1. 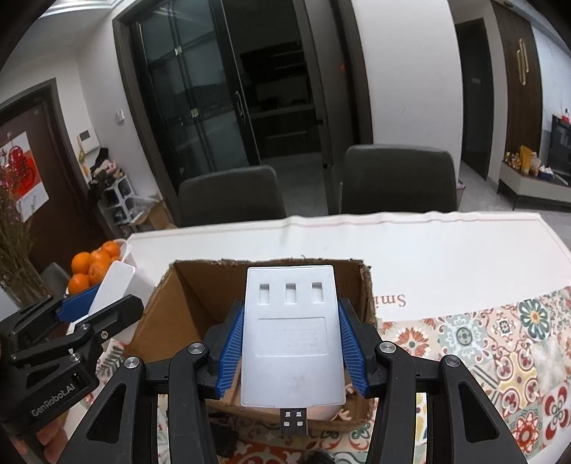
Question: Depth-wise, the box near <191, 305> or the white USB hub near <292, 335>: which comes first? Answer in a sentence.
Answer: The white USB hub is closest.

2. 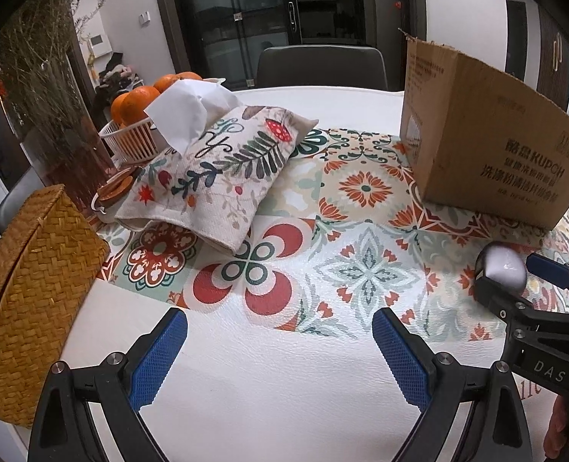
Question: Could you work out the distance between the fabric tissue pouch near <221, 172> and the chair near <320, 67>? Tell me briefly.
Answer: 57.1 cm

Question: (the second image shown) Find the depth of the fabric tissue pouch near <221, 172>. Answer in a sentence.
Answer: I'd estimate 17.2 cm.

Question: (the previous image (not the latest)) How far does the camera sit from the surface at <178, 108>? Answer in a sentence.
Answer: I'd say 129.5 cm.

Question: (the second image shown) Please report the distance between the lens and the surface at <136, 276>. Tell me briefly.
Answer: Around 18.1 cm.

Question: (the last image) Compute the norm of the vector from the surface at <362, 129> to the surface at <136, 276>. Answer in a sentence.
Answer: I'd say 34.9 cm.

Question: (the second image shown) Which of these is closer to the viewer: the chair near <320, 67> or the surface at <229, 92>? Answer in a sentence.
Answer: It looks like the surface at <229, 92> is nearer.

